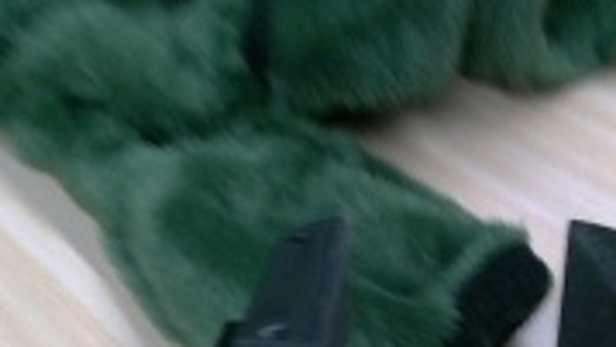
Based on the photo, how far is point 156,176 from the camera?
6.12 inches

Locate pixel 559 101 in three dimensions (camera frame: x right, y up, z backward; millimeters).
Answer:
(65, 19, -189)

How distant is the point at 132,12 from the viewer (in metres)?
0.19

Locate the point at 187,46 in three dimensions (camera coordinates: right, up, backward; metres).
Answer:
(-0.028, 0.030, -0.181)

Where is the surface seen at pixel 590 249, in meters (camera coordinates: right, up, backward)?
(0.033, -0.009, -0.084)

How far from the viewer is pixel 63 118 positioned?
18.4 cm

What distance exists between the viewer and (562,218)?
6.61 inches

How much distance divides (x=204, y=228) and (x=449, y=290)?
0.05 meters

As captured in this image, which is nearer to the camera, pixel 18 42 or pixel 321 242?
pixel 321 242

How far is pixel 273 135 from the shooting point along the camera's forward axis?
0.17m

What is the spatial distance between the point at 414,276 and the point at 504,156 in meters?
0.06

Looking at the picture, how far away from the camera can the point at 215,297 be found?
0.434 ft

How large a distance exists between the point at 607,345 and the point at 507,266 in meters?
0.06

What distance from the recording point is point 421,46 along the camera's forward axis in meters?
0.17

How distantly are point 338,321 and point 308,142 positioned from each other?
97mm

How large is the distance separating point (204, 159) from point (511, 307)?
0.07 metres

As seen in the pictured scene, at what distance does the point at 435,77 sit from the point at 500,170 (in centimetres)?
2.7

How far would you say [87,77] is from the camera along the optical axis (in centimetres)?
18.0

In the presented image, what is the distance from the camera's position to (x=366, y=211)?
0.14 m

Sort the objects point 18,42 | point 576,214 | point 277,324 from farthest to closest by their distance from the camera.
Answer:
point 18,42
point 576,214
point 277,324

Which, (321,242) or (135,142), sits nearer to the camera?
(321,242)

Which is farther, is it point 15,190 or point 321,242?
point 15,190

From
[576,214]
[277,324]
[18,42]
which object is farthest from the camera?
[18,42]
